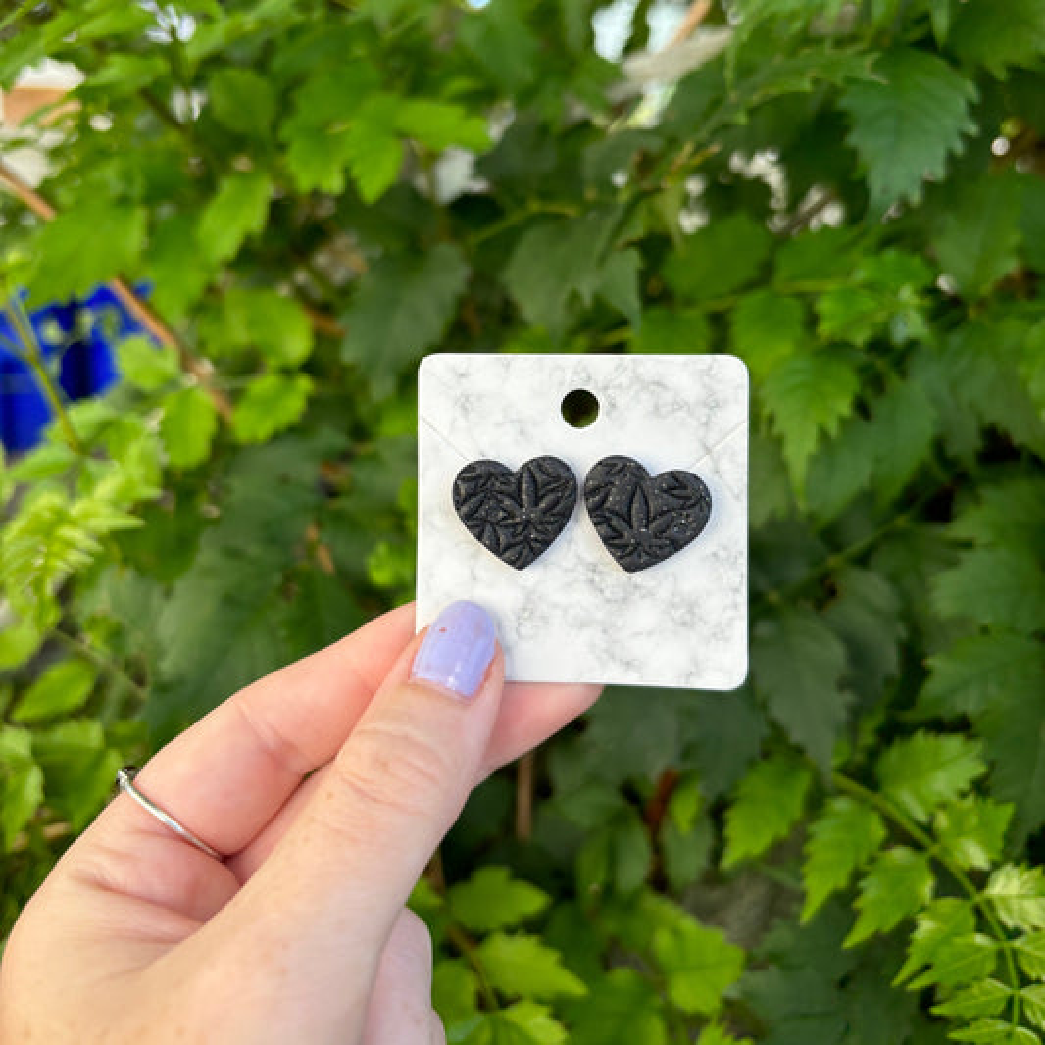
What's the z-distance of the marble patterned card seen at [591, 512] from the camera?
0.192 m.

Looking at this photo, is the heart-shaped stud earring seen at [516, 506] or the point at [244, 514] farther from where the picture was taken?
The point at [244, 514].

Which has the larger distance to the camera, the point at [524, 271] or the black heart earring seen at [646, 510]?
The point at [524, 271].

what depth is the silver ring at
0.194 m.

